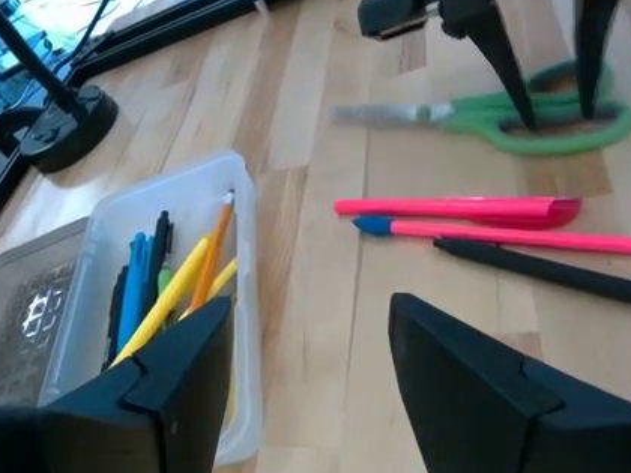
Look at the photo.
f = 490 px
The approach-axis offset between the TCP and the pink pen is 164 millimetres.
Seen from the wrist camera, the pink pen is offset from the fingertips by 93 millimetres right.
